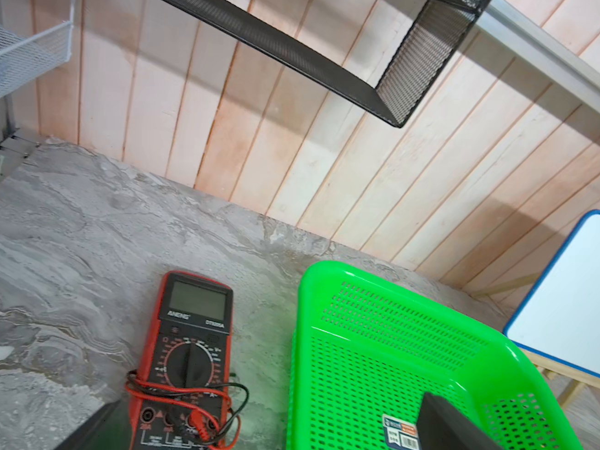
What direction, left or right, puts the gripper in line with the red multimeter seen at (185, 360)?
Left
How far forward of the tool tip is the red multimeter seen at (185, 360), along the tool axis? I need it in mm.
Around 152 mm
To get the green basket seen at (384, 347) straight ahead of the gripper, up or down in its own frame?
Down
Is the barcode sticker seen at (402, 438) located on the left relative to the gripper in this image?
No
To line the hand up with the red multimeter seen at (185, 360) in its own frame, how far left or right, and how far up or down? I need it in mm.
85 mm to the left; 146 mm down
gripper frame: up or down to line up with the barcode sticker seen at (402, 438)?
Down
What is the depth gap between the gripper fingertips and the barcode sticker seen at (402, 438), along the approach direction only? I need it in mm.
Around 164 mm
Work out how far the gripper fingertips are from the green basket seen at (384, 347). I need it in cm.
Around 38.5 cm
